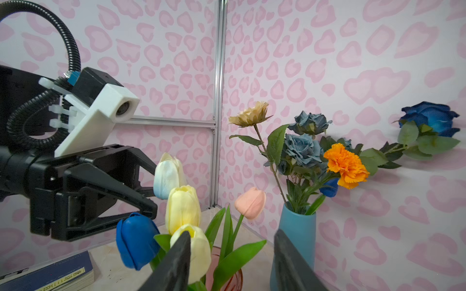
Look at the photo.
Does a push to the right in the image carry the yellow tulip @ (178, 216) toward or away from the pink tulip @ (250, 203)? toward
If someone viewed this photo upside down, would the yellow tulip @ (178, 216) look higher than the blue book to them? no
A pointer held at the pink tulip @ (250, 203) should indicate the blue book. Which way in the image does it aim horizontally, left or right? left
Suppose the yellow tulip @ (178, 216) gets packed so it sits right over the blue book. In the photo, does the yellow tulip @ (178, 216) move right or left? left
In the OpenGL convention, where the camera looks down the negative z axis, which object has a z value nearer to zero, the blue tulip @ (138, 246) or the blue book? the blue tulip
If the camera's view of one object were obstructed by the other after lining them up, which would be doing the obstructing, the blue book or the pink tulip @ (250, 203)? the pink tulip
